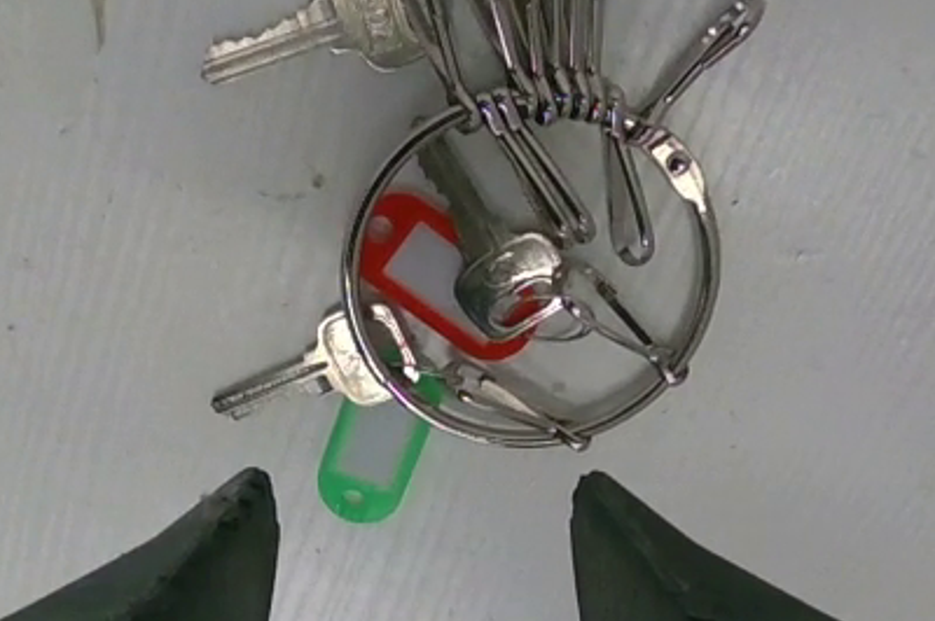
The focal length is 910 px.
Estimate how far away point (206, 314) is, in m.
0.22
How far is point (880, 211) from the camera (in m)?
0.20
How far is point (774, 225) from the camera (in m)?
0.20
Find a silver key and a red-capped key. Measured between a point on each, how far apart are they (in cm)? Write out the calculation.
Silver key: at (354, 17), depth ~ 18.7 cm
Red-capped key: at (412, 257), depth ~ 20.8 cm
Offset in the image plane ~ 4.8 cm
Depth offset = 20.8 - 18.7 = 2.1 cm
Total distance = sqrt(offset in the image plane**2 + depth offset**2) = sqrt(4.8**2 + 2.1**2) = 5.2 cm
